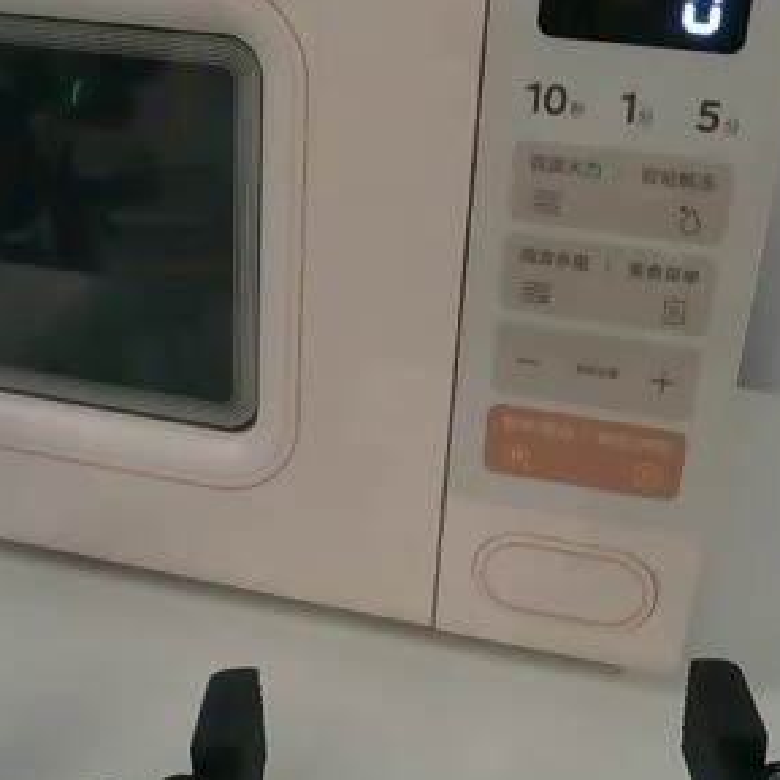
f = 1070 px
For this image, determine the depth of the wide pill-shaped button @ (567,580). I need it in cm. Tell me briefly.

The wide pill-shaped button @ (567,580) lies at roughly 33.7cm from the camera.

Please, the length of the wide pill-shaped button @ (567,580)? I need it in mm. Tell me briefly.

The estimate for the length of the wide pill-shaped button @ (567,580) is 58mm.

